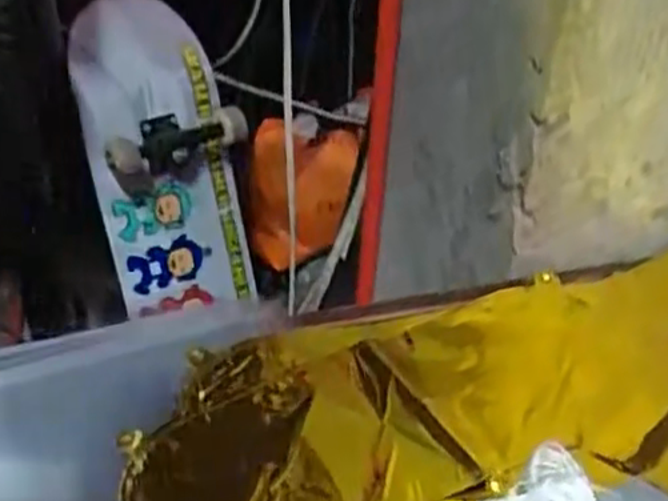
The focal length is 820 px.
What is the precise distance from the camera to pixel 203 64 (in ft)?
3.684

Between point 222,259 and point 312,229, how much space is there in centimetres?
26.9

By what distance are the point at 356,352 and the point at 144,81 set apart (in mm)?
648

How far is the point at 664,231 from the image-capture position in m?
0.678

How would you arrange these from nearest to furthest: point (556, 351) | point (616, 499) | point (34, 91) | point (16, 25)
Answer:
point (616, 499) → point (556, 351) → point (16, 25) → point (34, 91)

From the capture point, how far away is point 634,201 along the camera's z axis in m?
0.653

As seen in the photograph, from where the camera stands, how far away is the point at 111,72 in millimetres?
1016

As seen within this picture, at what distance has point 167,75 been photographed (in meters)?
1.076

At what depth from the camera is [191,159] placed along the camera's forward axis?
1137 millimetres

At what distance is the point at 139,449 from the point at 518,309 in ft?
0.943

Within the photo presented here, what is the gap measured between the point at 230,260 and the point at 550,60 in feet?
2.428

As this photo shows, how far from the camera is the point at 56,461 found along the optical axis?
466 millimetres

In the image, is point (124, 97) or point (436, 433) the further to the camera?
point (124, 97)

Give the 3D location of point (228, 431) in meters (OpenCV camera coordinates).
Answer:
(-0.063, 0.108, 0.486)

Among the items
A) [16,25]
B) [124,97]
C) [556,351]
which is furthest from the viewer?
[124,97]

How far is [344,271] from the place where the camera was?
1.020 meters

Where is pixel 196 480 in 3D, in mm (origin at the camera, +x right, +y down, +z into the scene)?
(-77, 129, 459)

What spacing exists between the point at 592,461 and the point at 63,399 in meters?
0.319

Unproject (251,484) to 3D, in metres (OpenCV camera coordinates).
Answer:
(-0.046, 0.131, 0.456)

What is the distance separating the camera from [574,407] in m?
0.536

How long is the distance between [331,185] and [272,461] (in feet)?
3.267

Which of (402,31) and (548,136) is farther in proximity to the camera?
(402,31)

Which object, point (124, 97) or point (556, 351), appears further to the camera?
point (124, 97)
